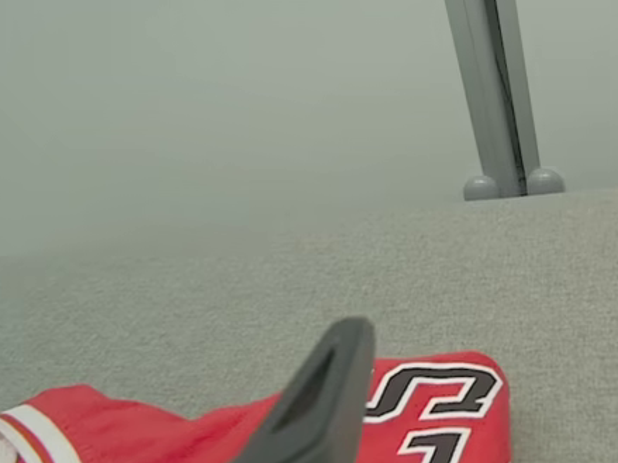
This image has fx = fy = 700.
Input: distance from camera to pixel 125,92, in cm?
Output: About 85.0cm.
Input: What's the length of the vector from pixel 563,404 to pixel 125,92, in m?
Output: Best guess: 0.697m.
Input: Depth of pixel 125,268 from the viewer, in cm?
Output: 50.8cm from the camera.
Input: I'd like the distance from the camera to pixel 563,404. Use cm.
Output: Somewhere near 25.0cm.
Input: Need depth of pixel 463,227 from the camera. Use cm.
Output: Approximately 41.5cm.
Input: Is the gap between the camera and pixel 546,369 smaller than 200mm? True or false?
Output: False.
